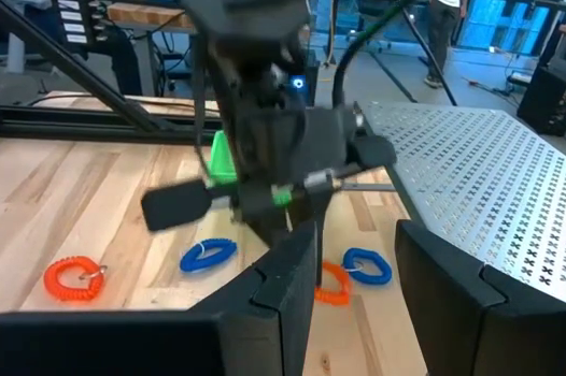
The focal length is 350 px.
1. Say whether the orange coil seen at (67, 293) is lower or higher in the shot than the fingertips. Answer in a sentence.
The orange coil seen at (67, 293) is lower in the shot.
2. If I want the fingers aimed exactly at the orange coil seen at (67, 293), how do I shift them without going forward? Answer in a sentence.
I'd say 24.7cm to the left and 14.8cm down.
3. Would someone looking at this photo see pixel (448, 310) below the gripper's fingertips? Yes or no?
Yes.
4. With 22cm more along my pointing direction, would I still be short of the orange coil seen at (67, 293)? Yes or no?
no
